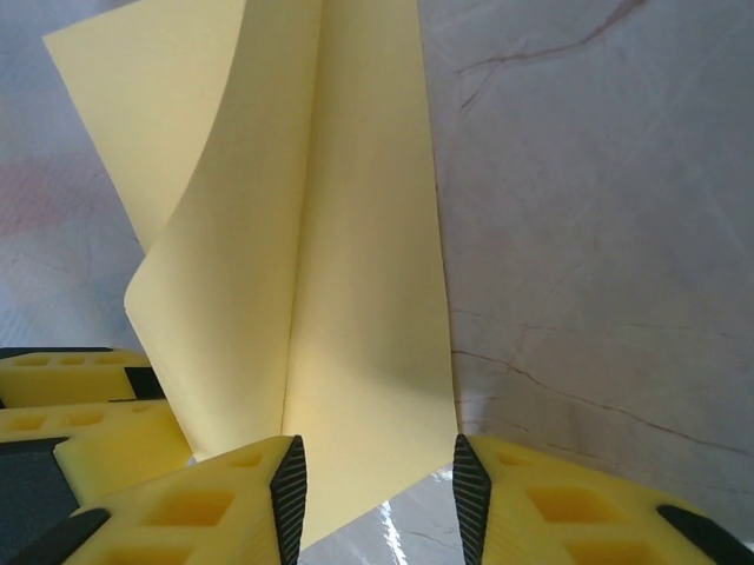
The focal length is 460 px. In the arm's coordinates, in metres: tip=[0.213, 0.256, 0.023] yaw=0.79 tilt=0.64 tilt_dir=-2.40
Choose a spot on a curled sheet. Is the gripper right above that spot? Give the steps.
Curled sheet: at (257, 128)
Spot straight below the gripper: (419, 417)
Offset right in the picture ≈ -0.033 m
Offset up in the picture ≈ 0.060 m
Picture right, in the arm's axes = (cos(yaw), sin(yaw)) = (cos(0.79), sin(0.79)) = (0.704, 0.710)
Picture up, in the arm's axes = (-sin(yaw), cos(yaw)) = (-0.710, 0.704)
Move = offset right × picture right + offset up × picture up = -0.033 × (0.704, 0.710) + 0.060 × (-0.710, 0.704) = (-0.066, 0.019) m
New position = tip + move = (0.213, 0.256) + (-0.066, 0.019) = (0.147, 0.275) m
Length of the move = √((-0.066)² + 0.019²) = 0.069 m
Lined up (within 0.02 m)? 0.069 ≥ 0.02, so no
